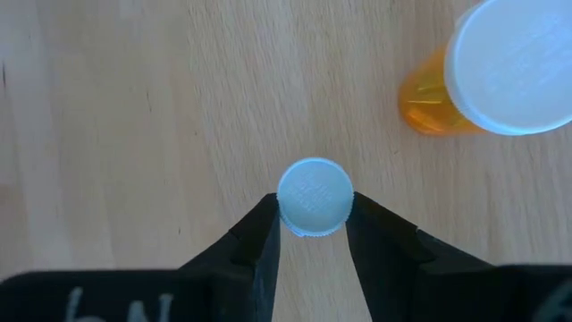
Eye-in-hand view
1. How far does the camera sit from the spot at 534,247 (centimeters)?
Approximately 14.1 centimeters.
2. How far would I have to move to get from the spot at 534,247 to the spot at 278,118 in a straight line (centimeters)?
Approximately 14.4 centimeters.
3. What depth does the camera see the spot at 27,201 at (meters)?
Approximately 0.326 meters.
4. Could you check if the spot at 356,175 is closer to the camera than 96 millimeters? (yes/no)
No.
